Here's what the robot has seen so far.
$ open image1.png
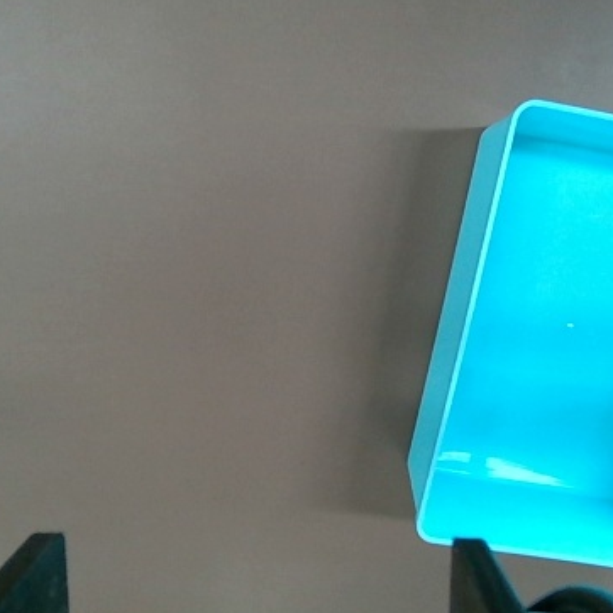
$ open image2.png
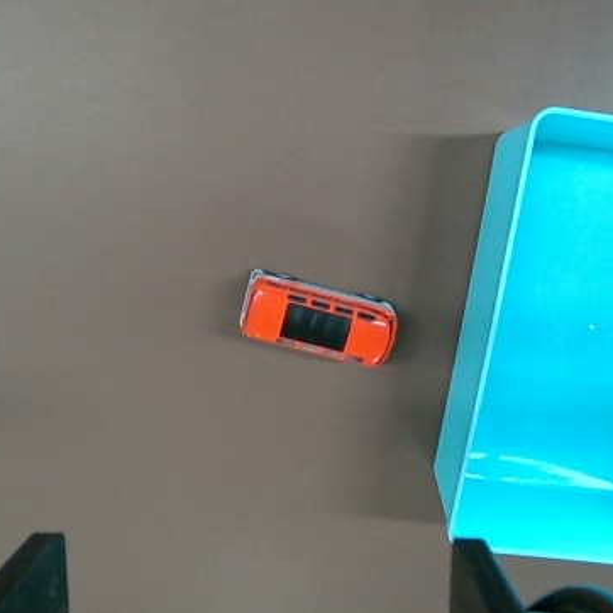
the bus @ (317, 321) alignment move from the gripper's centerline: right: 0.022 m, up: 0.015 m
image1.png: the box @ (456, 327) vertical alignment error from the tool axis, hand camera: up: 0.012 m
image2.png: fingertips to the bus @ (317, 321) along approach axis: 0.332 m
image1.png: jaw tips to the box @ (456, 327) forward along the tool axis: 0.315 m
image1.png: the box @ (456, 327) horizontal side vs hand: right
